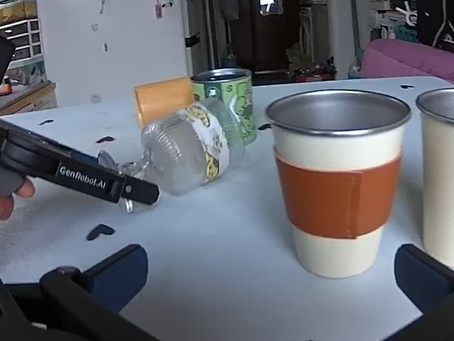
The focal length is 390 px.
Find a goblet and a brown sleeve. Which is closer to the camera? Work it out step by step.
Goblet: at (189, 151), depth ≈ 34.4 cm
Brown sleeve: at (338, 187), depth ≈ 20.2 cm
Depths: 20.2 < 34.4
Answer: brown sleeve
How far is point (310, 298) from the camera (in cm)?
22.6
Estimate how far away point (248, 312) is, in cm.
21.6
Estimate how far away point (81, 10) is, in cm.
243.4
